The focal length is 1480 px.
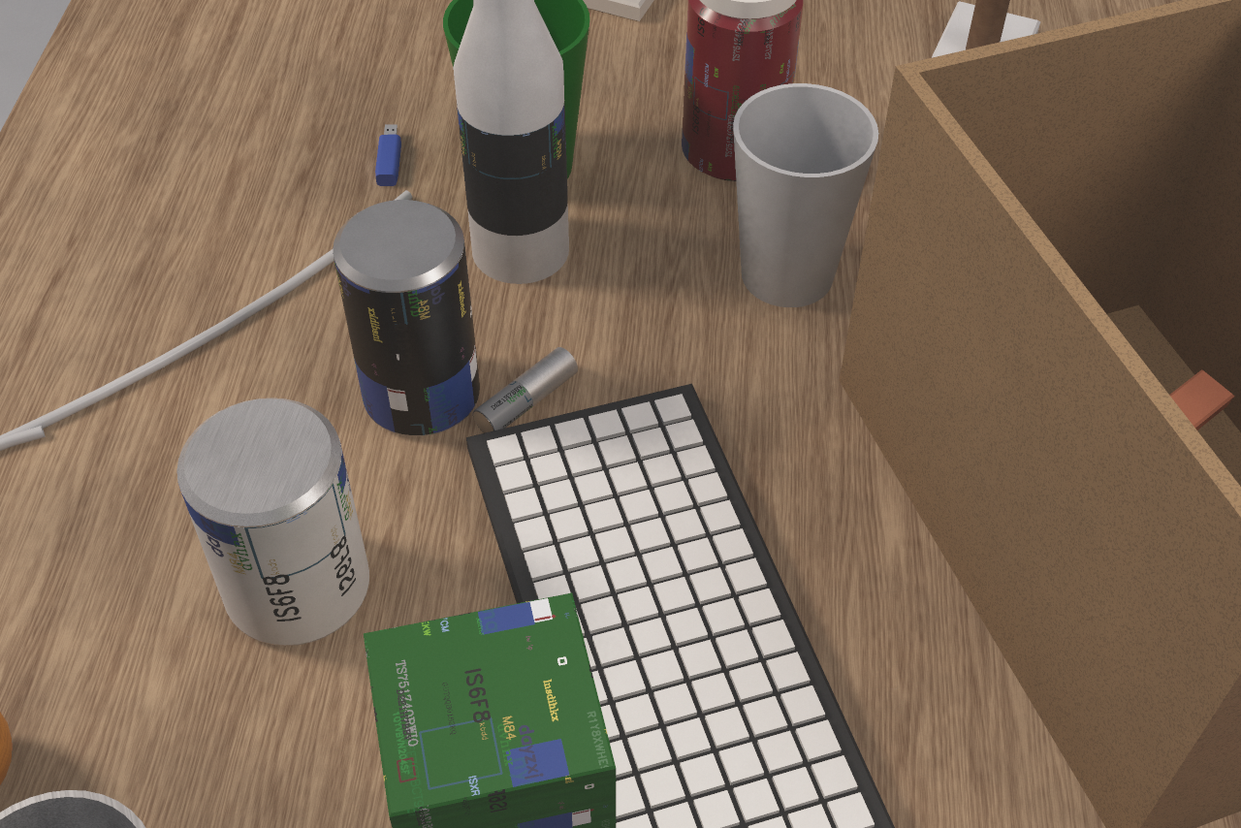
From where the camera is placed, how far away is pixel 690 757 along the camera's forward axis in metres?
0.681

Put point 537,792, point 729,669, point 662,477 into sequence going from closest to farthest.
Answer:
1. point 537,792
2. point 729,669
3. point 662,477

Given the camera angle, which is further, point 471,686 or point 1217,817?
point 1217,817

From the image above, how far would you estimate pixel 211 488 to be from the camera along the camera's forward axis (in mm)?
659

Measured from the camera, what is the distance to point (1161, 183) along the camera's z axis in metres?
0.800

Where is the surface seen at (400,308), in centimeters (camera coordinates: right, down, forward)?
(-10.9, -5.2, 73.6)

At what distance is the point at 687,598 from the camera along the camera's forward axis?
2.404ft

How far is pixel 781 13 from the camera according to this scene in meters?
0.862

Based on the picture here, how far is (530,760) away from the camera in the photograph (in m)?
0.467

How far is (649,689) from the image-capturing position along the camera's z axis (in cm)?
70.4

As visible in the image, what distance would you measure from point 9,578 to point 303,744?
0.618 feet

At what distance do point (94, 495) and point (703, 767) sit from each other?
360mm

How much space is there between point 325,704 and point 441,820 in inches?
10.33

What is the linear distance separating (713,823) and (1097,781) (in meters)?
0.177

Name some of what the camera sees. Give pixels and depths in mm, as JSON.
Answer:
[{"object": "can", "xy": [409, 315], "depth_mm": 740}, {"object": "cup", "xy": [798, 206], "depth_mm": 808}]

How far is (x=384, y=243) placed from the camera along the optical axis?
742 mm

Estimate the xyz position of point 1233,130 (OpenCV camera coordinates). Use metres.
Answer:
(0.315, -0.146, 0.759)
